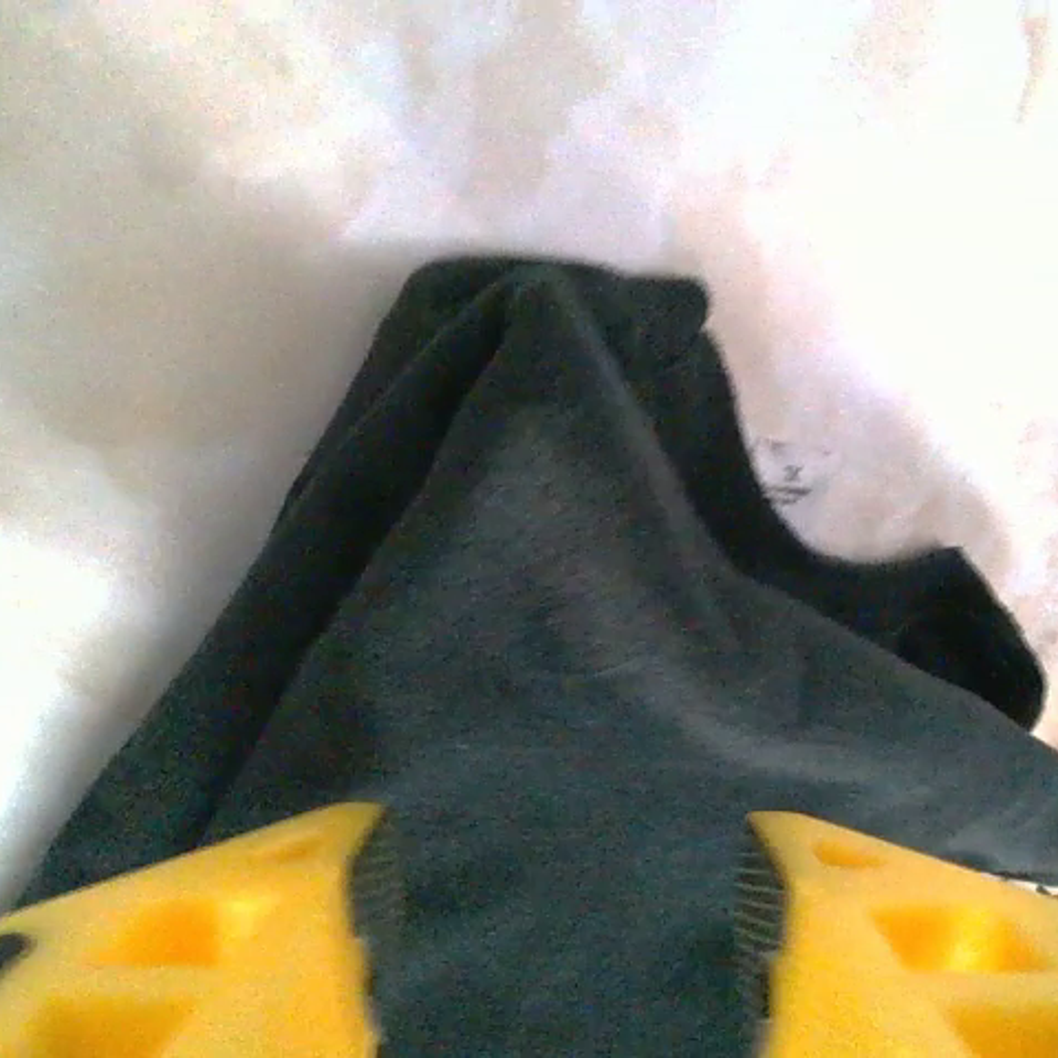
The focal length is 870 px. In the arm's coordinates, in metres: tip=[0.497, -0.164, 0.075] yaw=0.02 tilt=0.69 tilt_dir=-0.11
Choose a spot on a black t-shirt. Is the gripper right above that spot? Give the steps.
Black t-shirt: at (576, 596)
Going straight down, the gripper lands at: (408, 691)
Error right in the image ≈ 0.023 m
Error up in the image ≈ 0.010 m
Image right, in the arm's axes = (cos(yaw), sin(yaw)) = (cos(0.02), sin(0.02)) = (1.000, 0.020)
Image up, in the arm's axes = (-sin(yaw), cos(yaw)) = (-0.020, 1.000)
Move = error right × image right + error up × image up = 0.023 × (1.000, 0.020) + 0.010 × (-0.020, 1.000) = (0.023, 0.010) m
Goal = tip + move = (0.497, -0.164) + (0.023, 0.010) = (0.520, -0.154) m
Distance to move = √(0.023² + 0.010²) = 0.025 m
Lined up (within 0.02 m)? 0.025 ≥ 0.02, so no
